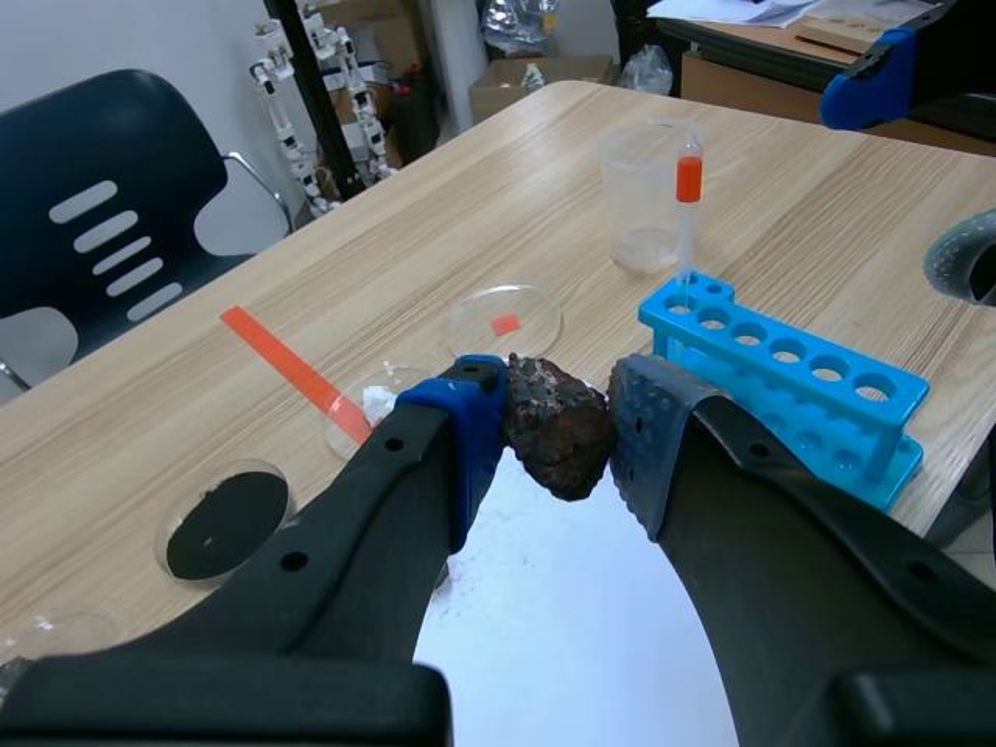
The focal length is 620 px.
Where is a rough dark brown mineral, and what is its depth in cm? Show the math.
Pixel: (557, 428)
Endpoints: (505, 399), (606, 462)
Apparent size = √((606 − 505)² + (462 − 399)²) = 119 px
Real size ≈ 2.6 cm
Depth = focal length × real size ÷ apparent size = 620 × 2.6 ÷ 119 = 13.5 cm
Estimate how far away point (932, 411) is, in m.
0.364
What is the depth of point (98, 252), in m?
1.062
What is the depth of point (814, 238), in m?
0.495
